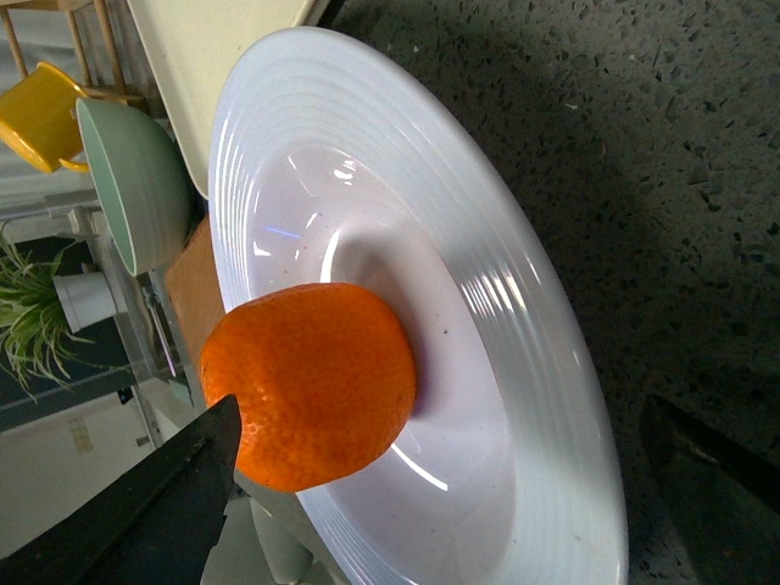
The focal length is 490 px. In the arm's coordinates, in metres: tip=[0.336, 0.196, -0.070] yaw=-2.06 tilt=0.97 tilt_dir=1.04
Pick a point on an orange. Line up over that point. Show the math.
Orange: pixel (315, 362)
Spot straight below the gripper: (564, 344)
Gap right in the picture ~ -0.047 m
Gap up in the picture ~ -0.016 m
Picture right, in the arm's axes = (cos(yaw), sin(yaw)) = (cos(-2.06), sin(-2.06)) = (-0.470, -0.883)
Picture up, in the arm's axes = (-sin(yaw), cos(yaw)) = (0.883, -0.470)
Move = gap right * picture right + gap up * picture up = -0.047 * (-0.470, -0.883) + (-0.016) * (0.883, -0.470) = (0.008, 0.049) m
Target = tip + move = (0.336, 0.196) + (0.008, 0.049) = (0.344, 0.245) m
Length of the move = sqrt(0.008**2 + 0.049**2) = 0.050 m
Already lined up (within 0.02 m)? 0.050 >= 0.02, so no
